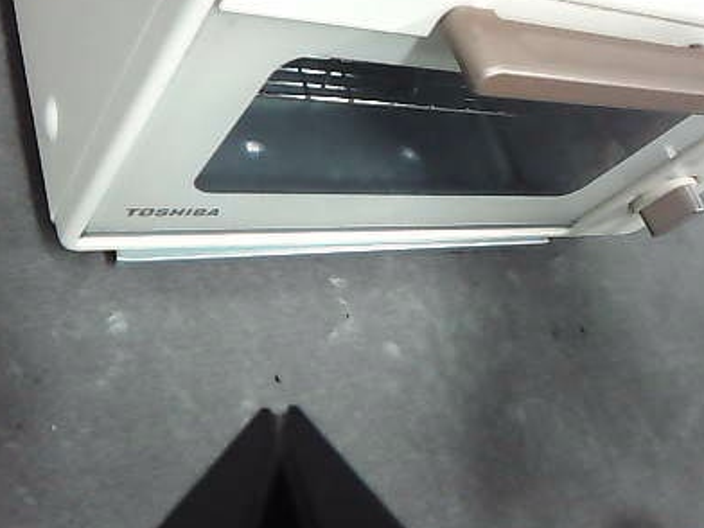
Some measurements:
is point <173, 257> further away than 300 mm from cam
Yes
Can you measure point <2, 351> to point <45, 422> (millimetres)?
34 mm
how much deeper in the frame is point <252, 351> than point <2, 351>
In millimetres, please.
62 mm
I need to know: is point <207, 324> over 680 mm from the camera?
No
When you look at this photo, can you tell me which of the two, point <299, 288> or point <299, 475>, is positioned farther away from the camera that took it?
Point <299, 288>
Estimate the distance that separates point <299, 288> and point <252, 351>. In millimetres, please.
47 mm
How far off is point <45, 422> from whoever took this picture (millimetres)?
319 mm
